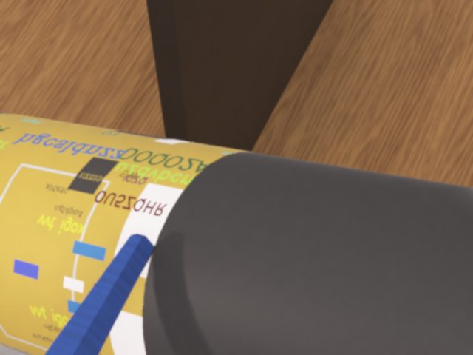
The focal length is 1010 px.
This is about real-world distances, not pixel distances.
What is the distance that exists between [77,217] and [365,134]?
157.3 centimetres

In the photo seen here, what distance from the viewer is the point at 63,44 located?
2.012 meters

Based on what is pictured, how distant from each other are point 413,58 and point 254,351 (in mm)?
1743

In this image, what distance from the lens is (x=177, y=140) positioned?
0.349m

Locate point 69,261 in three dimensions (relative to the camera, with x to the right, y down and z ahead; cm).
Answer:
(-5.2, 2.6, 31.9)

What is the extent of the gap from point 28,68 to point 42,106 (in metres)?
0.104

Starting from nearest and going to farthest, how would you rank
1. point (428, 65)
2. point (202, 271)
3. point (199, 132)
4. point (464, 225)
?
point (464, 225), point (202, 271), point (199, 132), point (428, 65)

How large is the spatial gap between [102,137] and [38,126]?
3.3 cm

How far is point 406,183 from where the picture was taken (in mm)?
289

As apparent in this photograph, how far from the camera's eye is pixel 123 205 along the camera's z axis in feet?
1.033

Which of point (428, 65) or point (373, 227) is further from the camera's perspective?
point (428, 65)

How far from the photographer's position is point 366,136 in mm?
1863

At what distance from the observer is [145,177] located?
32.0 centimetres

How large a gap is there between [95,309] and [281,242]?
5.5 centimetres

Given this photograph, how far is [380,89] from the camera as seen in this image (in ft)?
6.312

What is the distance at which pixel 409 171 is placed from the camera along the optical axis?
5.956ft

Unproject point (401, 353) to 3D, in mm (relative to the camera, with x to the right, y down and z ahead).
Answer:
(42, 44, 255)

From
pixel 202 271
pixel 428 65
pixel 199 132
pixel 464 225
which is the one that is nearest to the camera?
pixel 464 225

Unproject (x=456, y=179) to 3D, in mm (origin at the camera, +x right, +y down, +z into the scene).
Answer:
(392, 3, 1804)

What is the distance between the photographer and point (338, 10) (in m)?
2.043

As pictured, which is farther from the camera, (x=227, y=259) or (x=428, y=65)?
(x=428, y=65)

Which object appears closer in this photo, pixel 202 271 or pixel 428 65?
pixel 202 271

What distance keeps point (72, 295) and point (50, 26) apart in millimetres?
1784
